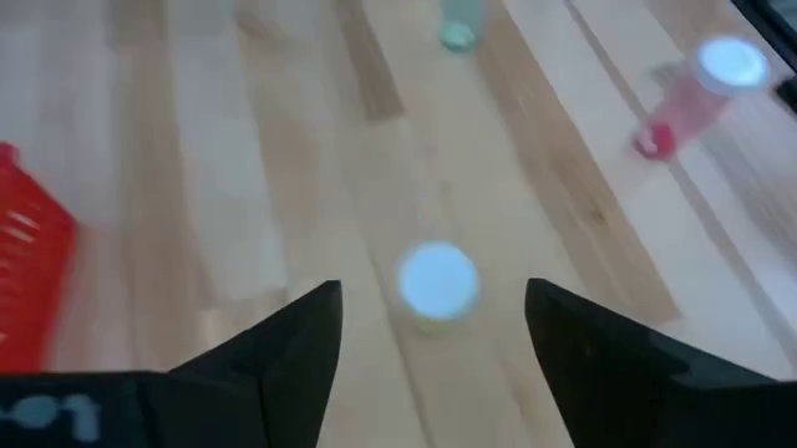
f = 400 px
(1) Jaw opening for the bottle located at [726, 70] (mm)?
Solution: Looks like 26 millimeters.
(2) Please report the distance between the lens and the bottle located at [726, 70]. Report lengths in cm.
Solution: Roughly 16.6 centimeters.
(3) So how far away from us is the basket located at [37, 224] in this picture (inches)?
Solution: Maybe 7.3 inches.
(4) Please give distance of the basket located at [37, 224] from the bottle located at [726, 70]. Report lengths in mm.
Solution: The distance is about 311 millimeters.
